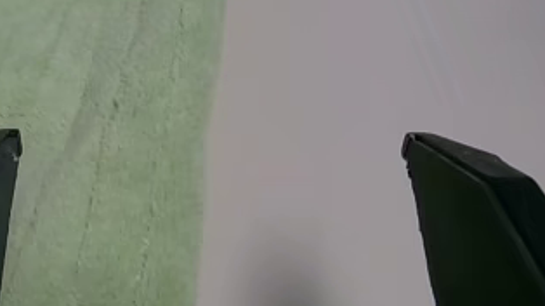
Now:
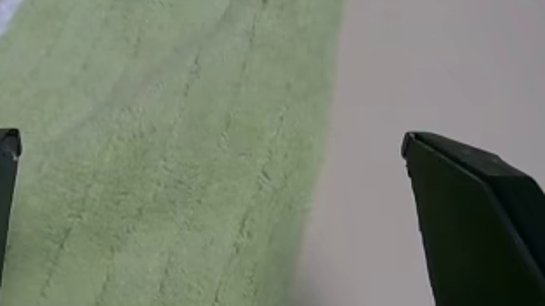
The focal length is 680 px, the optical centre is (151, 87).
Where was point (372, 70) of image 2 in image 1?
[241, 172]
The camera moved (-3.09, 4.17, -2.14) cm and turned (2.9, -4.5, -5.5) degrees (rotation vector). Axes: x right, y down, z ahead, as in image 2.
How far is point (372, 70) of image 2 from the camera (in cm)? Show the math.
Match in image 1: (241, 172)
Lens distortion: small
Without the rotation = (241, 172) rotated by (-2.9, 4.5, 5.5) degrees = (286, 220)
Disparity in y = 220 - 70 = 150 px
Pixels from centre = 220 - 87 = 133 px
Depth = (focal length * move down - pixels from centre * move ahead) / disparity = (680 * 4.17 - 133 * (-2.14)) / 150 = (2835.6 - (-284.62)) / 150 = 3120.22 / 150 = 20.8 cm
